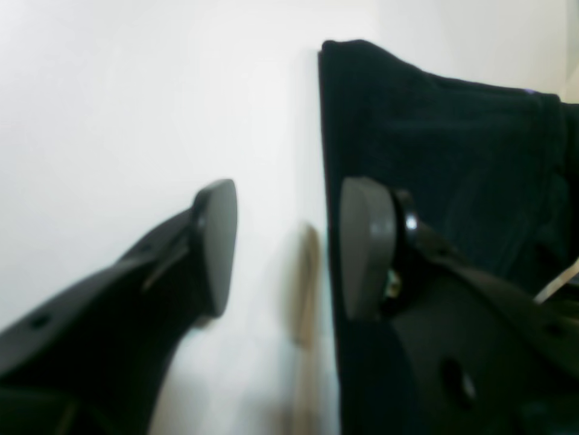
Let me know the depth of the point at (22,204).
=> 8.6 cm
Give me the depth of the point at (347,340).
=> 15.5 cm
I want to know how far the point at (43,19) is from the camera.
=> 8.6 cm
